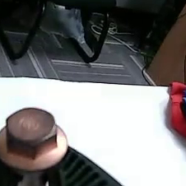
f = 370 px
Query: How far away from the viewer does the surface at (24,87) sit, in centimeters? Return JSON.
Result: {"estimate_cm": 50}
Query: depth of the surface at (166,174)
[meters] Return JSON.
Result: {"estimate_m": 0.47}
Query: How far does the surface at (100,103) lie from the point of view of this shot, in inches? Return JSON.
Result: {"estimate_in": 21}
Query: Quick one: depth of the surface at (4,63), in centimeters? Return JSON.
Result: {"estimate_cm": 200}
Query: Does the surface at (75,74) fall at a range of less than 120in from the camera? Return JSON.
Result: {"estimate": true}
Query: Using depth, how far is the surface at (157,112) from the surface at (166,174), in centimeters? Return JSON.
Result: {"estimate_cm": 13}
